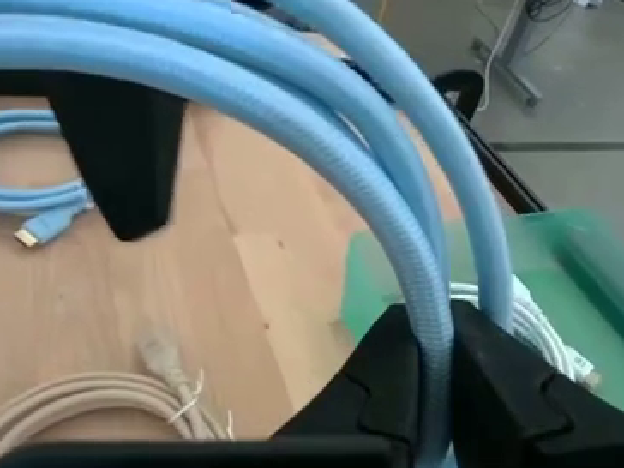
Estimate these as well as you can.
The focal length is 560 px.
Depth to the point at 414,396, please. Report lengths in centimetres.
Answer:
6.8 centimetres
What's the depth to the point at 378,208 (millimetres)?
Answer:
80 millimetres
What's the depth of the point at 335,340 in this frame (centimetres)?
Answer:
40.3 centimetres
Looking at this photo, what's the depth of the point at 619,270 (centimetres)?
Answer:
46.3 centimetres
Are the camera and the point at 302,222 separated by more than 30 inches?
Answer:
nope
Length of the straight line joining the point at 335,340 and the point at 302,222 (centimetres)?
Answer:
12.9 centimetres
